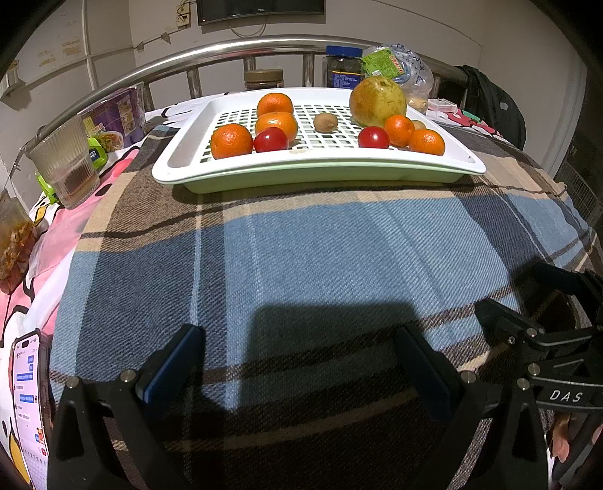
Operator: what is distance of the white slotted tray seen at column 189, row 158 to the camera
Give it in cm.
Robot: 19.0 centimeters
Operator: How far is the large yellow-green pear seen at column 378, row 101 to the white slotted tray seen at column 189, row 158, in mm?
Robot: 209 millimeters
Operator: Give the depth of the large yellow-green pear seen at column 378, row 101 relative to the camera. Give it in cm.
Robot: 20.1 centimeters
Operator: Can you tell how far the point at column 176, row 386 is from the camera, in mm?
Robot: 76 millimeters
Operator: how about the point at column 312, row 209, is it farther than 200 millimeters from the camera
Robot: No
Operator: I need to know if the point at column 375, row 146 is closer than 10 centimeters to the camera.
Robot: No
